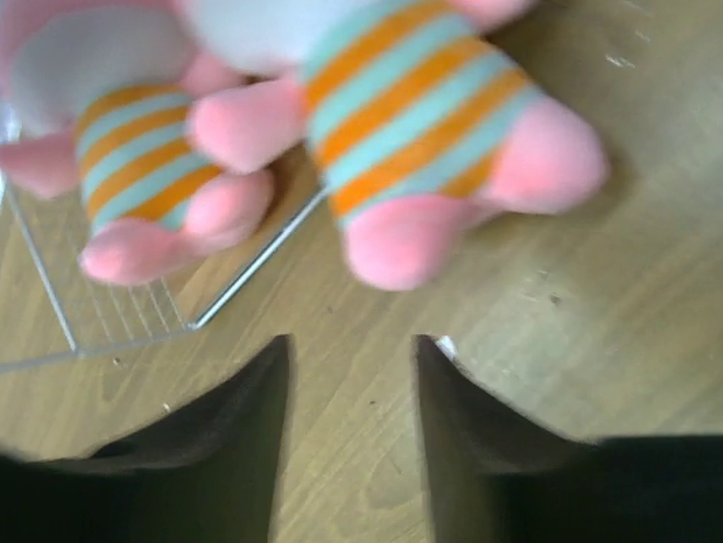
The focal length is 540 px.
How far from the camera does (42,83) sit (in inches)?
10.40

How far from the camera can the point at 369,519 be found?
0.969 ft

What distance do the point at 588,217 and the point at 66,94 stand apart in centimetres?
24.8

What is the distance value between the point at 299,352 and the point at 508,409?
0.230 meters

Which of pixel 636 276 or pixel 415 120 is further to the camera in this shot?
pixel 636 276

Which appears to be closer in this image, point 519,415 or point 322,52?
point 519,415

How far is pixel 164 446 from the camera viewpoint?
0.076 m

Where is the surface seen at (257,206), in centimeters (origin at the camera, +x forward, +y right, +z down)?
(26.0, -5.0, -3.1)

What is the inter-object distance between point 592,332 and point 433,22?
0.440 ft

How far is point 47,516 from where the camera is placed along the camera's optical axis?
0.141 feet

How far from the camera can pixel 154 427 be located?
0.087 meters

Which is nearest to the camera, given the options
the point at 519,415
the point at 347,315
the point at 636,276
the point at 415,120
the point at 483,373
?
the point at 519,415

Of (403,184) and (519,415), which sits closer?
(519,415)

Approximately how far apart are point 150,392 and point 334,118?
1.013ft

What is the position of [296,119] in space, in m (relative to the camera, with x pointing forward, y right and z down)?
(0.193, -0.023, -0.054)

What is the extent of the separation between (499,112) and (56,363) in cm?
48.2

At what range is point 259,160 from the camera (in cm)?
19.3

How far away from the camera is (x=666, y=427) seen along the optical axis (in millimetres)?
202

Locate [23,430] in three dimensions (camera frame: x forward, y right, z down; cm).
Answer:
(56.2, -35.4, 16.7)

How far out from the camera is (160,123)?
255mm

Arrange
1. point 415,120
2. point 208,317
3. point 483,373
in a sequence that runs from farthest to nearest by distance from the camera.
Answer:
point 208,317
point 483,373
point 415,120

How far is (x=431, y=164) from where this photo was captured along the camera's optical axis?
177 mm

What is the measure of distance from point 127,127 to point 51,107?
0.047 meters
